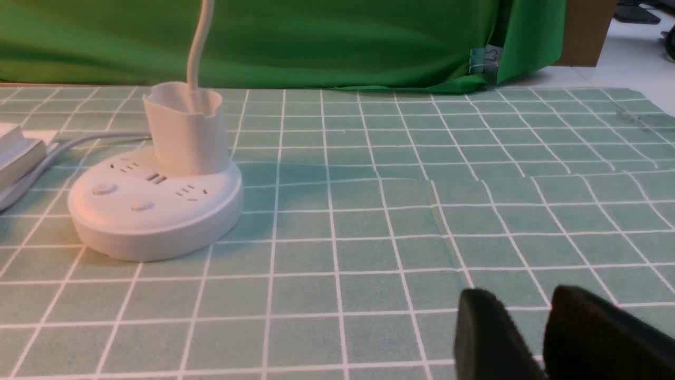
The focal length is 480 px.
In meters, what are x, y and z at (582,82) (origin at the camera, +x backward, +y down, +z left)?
(-0.667, -0.156, -0.341)

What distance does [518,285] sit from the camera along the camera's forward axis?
0.343 meters

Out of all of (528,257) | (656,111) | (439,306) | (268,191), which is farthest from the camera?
(656,111)

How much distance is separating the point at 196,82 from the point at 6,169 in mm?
179

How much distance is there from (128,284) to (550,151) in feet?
1.378

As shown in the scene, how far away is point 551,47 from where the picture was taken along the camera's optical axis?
641 millimetres

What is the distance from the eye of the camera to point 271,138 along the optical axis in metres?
0.517

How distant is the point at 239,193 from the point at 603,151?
0.382 metres

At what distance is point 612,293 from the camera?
33.9 cm

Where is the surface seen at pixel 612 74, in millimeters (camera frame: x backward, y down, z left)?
(-696, -174, -399)

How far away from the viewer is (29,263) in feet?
1.143

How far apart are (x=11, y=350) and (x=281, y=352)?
162 millimetres

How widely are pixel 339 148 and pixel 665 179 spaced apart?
0.319 meters

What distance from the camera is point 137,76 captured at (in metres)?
0.623

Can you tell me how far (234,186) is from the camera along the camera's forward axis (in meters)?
0.390

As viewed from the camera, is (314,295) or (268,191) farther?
(268,191)

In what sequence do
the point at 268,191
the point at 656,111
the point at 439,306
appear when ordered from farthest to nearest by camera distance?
the point at 656,111 > the point at 268,191 > the point at 439,306

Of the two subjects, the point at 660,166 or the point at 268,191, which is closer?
the point at 268,191

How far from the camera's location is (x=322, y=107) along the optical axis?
586 millimetres

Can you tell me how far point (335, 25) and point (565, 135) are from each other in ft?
0.987

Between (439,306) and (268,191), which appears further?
(268,191)

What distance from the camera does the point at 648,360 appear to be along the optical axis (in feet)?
0.290

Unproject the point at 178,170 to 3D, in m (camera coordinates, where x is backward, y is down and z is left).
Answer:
(-0.400, -0.020, 0.133)
